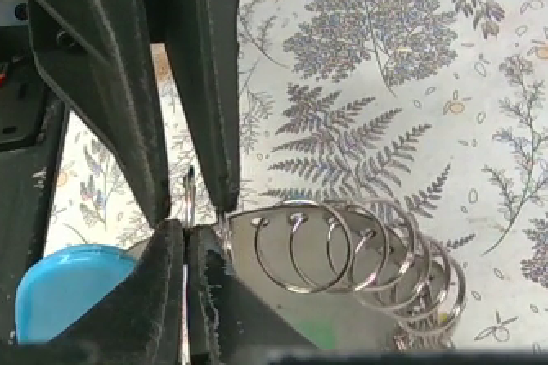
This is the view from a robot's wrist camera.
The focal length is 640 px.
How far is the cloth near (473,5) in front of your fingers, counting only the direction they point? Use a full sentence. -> For the fingertips to be even with the cloth near (473,5), the arm must advance 24.8 centimeters.
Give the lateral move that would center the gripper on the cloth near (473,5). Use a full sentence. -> The side offset from the fingertips to the cloth near (473,5) works out to 17.6 centimeters right.
